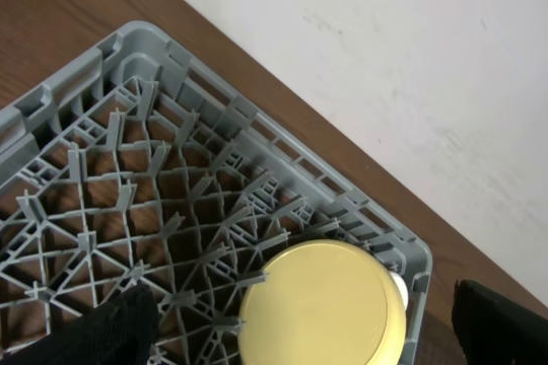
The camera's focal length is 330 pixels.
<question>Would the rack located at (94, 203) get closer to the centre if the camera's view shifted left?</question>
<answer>yes</answer>
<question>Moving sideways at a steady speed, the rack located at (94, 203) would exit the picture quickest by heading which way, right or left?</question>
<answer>left</answer>
